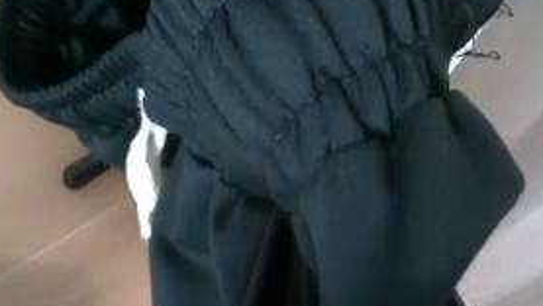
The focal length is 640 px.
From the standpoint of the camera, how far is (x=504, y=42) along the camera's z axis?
83.7cm

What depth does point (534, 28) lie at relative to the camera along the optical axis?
768 millimetres

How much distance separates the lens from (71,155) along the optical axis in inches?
48.17

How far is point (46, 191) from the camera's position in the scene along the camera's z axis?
118.4 centimetres

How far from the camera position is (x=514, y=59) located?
821mm

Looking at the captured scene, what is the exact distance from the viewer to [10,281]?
1107mm

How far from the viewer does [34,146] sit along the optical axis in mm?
1216

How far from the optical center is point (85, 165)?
1202mm
